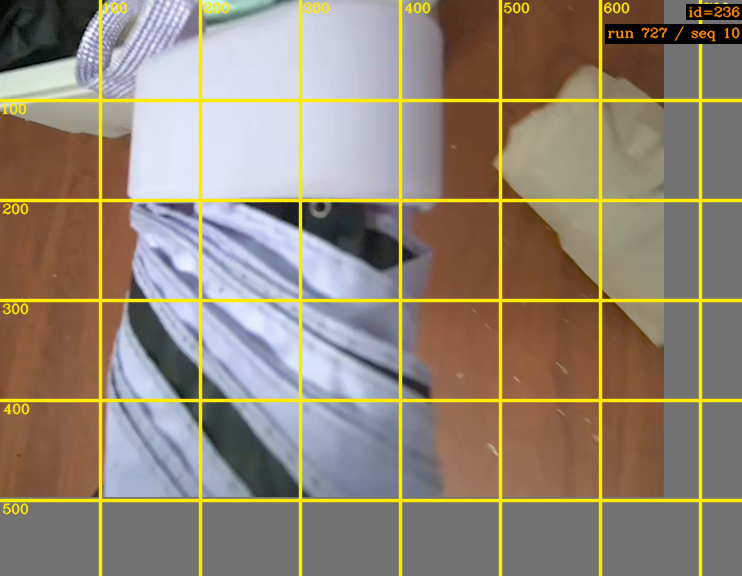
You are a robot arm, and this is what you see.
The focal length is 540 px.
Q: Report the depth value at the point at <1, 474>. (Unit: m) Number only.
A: 0.391
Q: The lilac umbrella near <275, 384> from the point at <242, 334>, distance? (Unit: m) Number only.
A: 0.008
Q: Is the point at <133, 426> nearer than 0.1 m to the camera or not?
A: Yes.
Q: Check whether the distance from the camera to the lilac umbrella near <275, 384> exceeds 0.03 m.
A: Yes.
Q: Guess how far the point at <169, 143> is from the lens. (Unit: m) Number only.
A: 0.076
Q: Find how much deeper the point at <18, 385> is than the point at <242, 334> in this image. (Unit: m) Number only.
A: 0.321
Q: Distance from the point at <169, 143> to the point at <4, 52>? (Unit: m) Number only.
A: 0.269
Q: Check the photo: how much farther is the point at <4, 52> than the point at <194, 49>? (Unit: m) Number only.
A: 0.200
